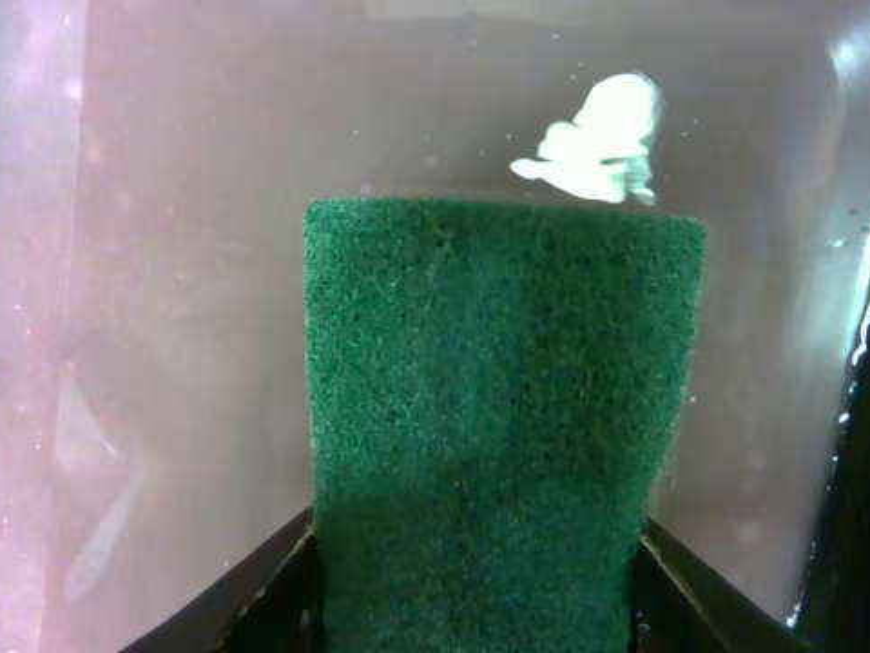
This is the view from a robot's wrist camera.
What does the arm have to do, in the gripper's frame, to bring its fingertips to the green sponge (inches)?
right by 0.2 inches, up by 1.6 inches, back by 0.0 inches

